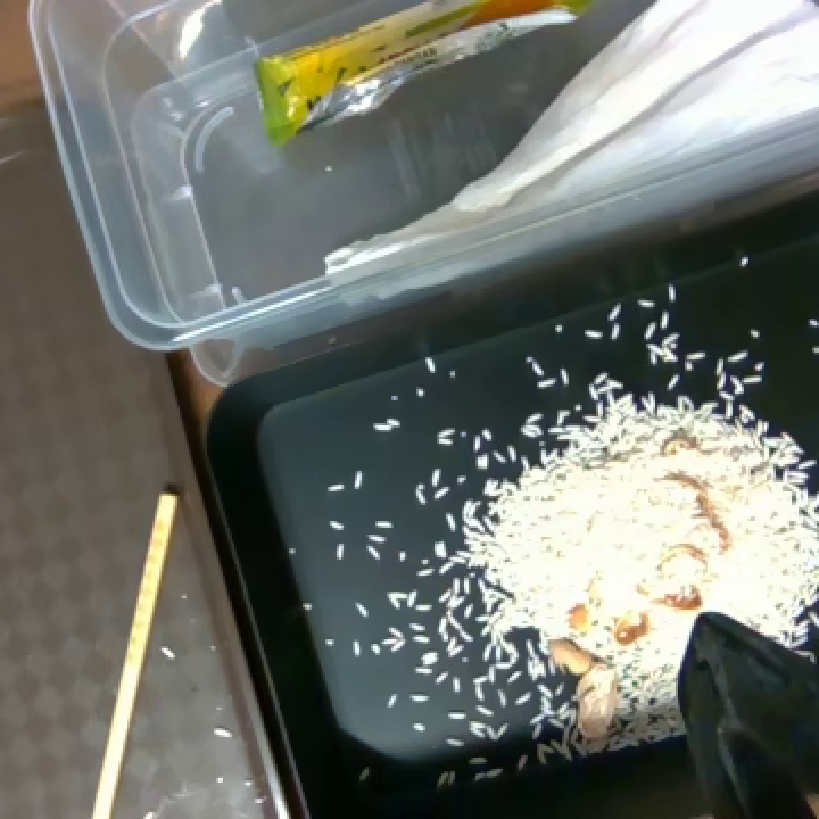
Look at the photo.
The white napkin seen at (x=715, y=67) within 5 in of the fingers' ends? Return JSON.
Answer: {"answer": false}
